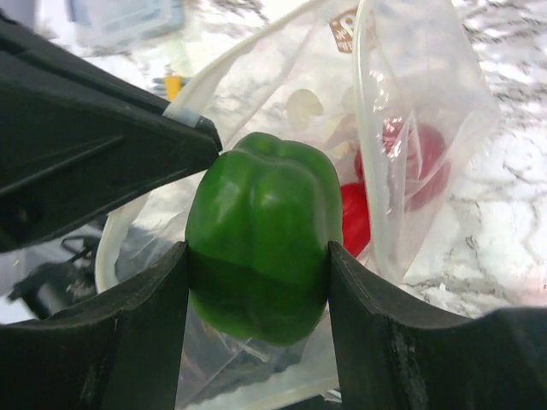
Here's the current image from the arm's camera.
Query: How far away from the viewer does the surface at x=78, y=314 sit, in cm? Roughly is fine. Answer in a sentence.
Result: The camera is separated from the surface at x=78, y=314 by 7 cm.
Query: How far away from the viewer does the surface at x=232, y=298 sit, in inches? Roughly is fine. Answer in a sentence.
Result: From where the picture was taken, the surface at x=232, y=298 is about 5 in away.
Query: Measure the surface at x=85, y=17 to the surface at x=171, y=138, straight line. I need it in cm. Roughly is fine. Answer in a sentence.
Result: The surface at x=171, y=138 lies at a distance from the surface at x=85, y=17 of about 40 cm.
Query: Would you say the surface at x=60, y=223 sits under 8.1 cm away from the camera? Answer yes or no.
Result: No
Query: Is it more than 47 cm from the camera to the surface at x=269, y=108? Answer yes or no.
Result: No
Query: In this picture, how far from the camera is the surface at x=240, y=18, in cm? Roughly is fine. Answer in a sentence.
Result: From the viewpoint of this photo, the surface at x=240, y=18 is 36 cm away.
